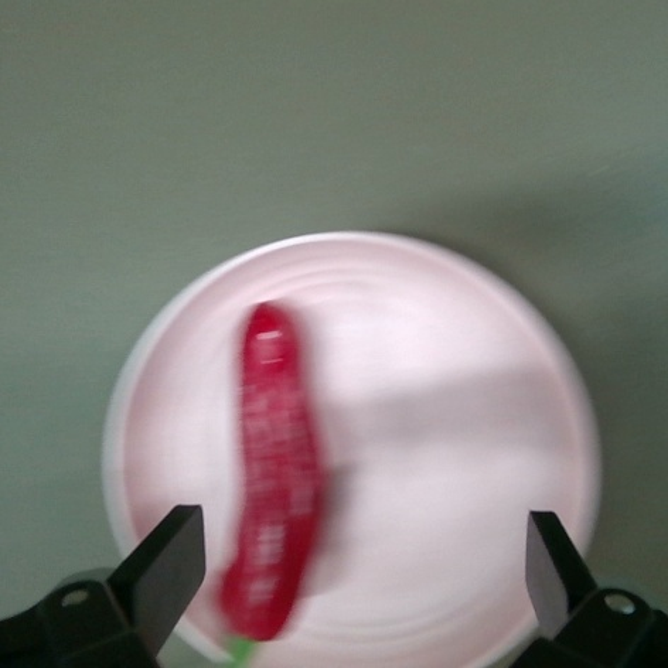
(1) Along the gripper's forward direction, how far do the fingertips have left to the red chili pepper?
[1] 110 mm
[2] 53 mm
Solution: [2]
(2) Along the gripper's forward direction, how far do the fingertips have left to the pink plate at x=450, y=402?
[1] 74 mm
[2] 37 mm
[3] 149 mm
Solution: [1]
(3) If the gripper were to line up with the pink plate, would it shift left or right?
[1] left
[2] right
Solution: [2]
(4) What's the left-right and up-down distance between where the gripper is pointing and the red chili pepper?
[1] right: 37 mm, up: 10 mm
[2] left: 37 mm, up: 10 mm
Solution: [2]
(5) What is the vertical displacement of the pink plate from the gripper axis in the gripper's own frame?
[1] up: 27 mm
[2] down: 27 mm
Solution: [1]
